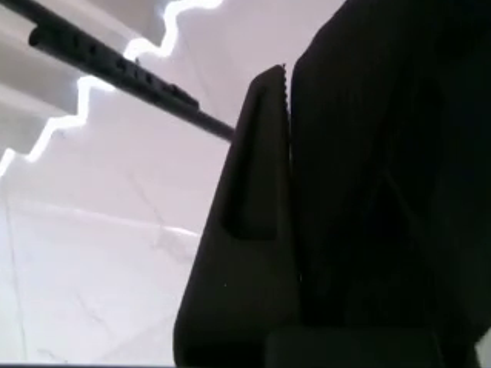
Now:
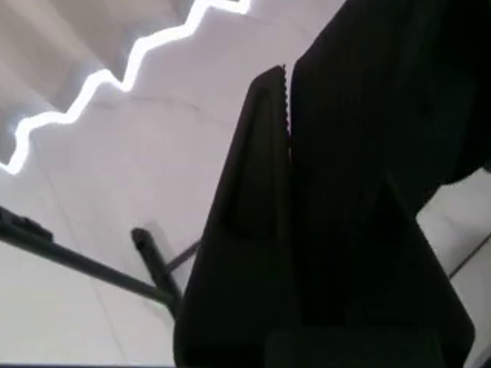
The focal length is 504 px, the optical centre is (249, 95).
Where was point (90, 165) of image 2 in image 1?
[232, 47]
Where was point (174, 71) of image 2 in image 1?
out of view
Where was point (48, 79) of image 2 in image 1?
out of view
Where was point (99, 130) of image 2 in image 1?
[240, 12]
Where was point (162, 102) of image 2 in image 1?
out of view
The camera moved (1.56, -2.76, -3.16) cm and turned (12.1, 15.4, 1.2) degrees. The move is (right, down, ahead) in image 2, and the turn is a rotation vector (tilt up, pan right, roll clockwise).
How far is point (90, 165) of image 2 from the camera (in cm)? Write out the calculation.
Match in image 1: (232, 47)
Lens distortion: small
Without the rotation = (232, 47) rotated by (-12.1, -15.4, -1.2) degrees = (91, 157)
Shift in y = 157 - 165 = -8 px, too small to triangulate
Depth by eye ≈ 131.0 cm
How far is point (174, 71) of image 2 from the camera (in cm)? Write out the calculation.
Match in image 1: out of view, so can't triangulate
Depth by eye ≈ 138.7 cm
